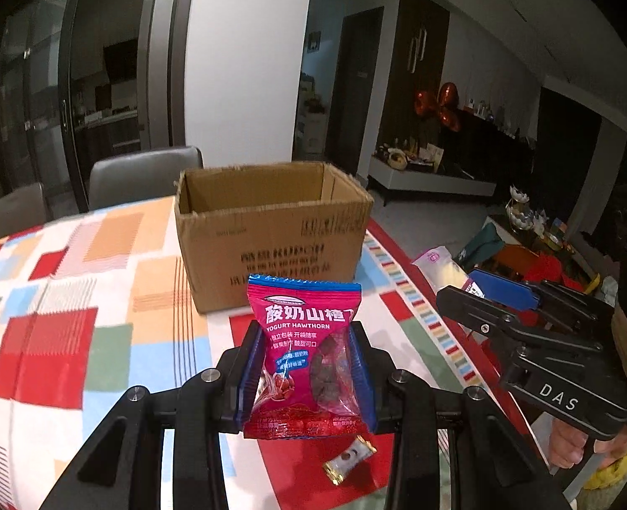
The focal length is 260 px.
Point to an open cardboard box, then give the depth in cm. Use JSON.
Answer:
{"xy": [267, 238], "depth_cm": 27.9}

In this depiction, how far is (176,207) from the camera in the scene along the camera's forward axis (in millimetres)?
239

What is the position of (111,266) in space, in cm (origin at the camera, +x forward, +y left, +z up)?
(35.8, 36.2, -1.9)

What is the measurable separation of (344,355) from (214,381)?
5.7 centimetres

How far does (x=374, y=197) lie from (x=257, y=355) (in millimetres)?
2529

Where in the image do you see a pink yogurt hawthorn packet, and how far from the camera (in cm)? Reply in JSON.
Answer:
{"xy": [304, 313], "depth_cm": 10.8}

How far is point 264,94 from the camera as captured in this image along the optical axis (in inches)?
43.99

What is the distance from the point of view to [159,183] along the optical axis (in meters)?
0.594

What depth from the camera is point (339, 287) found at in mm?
122

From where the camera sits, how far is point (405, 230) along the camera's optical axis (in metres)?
2.039

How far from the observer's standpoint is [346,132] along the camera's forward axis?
9.553 feet

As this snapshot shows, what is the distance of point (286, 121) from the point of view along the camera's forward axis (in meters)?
1.253

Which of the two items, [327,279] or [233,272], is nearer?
[233,272]

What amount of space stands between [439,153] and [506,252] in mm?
2201

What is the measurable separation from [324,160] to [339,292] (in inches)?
135.81

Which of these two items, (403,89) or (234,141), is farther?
(403,89)

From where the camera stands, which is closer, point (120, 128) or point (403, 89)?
point (403, 89)

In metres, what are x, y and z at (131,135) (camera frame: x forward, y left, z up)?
(2.310, 2.196, 1.479)

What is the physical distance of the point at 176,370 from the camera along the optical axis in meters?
0.249
